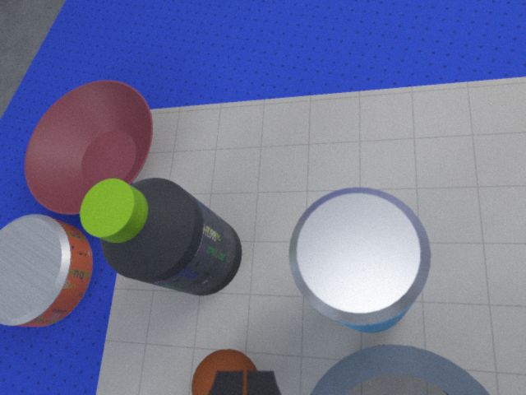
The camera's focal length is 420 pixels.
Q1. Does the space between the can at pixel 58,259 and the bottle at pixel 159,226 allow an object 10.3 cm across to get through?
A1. No.

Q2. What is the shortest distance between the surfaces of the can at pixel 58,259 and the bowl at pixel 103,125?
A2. 0.6 cm.

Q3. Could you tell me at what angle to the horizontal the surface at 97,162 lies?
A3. 0 degrees.

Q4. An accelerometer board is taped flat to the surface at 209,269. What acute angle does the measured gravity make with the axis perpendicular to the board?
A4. 90 degrees.

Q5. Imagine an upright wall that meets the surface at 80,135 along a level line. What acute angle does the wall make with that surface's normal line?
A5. 40 degrees.

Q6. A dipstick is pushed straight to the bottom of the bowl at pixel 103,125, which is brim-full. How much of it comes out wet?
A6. 2.9 cm.

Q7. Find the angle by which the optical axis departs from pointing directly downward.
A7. 24 degrees.

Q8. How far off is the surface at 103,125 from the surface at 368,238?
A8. 29.5 cm.

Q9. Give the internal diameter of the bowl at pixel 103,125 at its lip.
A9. 11.6 cm.

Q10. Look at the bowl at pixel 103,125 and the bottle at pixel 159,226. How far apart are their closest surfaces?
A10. 3.9 cm.

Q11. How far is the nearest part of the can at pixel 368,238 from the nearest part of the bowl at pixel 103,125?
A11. 15.7 cm.

